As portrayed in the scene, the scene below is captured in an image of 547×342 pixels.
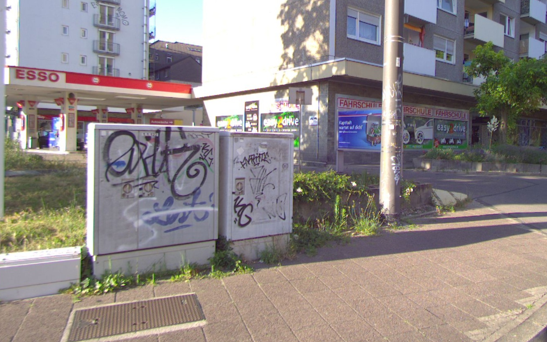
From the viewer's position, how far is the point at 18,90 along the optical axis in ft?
86.4

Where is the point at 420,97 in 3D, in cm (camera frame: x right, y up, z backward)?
(764, 369, -2048)

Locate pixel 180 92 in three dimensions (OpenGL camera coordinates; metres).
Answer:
(-5.99, 4.98, -27.12)

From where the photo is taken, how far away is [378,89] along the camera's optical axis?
61.1ft

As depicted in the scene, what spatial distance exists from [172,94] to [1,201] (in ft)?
68.0

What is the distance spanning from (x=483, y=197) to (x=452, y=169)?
6.92 m

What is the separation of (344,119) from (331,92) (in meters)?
7.85

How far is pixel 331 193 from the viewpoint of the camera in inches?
244

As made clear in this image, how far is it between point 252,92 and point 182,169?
60.0 feet

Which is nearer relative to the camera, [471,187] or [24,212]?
[24,212]

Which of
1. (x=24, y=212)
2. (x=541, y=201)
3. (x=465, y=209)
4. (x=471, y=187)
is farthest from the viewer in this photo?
(x=471, y=187)

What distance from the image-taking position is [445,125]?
21.9 meters

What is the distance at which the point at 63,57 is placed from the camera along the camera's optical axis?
4491 cm

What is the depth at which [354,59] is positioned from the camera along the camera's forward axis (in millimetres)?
15610

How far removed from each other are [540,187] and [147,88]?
22150 millimetres

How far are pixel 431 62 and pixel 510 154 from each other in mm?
6630

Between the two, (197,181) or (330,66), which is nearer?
(197,181)

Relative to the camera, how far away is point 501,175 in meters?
13.5

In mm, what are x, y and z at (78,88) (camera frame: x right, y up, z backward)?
(-11177, 4603, -24562)

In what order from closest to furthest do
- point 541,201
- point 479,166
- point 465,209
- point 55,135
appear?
point 465,209
point 541,201
point 479,166
point 55,135

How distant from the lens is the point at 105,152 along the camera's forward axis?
3.78 metres

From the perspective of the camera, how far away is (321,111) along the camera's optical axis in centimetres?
1737

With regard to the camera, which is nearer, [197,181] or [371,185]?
[197,181]
